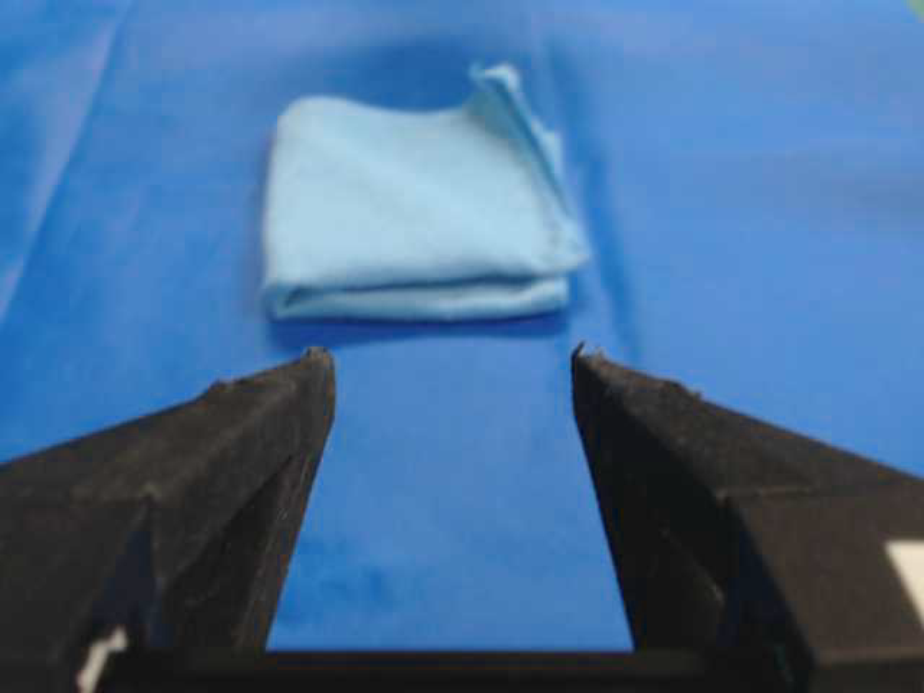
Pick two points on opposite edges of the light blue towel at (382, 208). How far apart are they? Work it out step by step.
Physical size: about 14.5 cm
Opposite edges: (264, 225), (560, 183)
Apparent size = sqrt((560 - 264)^2 + (225 - 183)^2) = 299 px
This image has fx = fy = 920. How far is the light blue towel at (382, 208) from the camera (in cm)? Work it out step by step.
Depth = focal length * physical size / apparent size = 920 * 14.5 / 299 = 44.6 cm
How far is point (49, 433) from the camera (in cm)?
37.8
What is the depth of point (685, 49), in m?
0.562
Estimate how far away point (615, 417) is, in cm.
12.6
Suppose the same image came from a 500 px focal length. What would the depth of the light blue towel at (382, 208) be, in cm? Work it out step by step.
Depth = focal length * physical size / apparent size = 500 * 14.5 / 299 = 24.2 cm
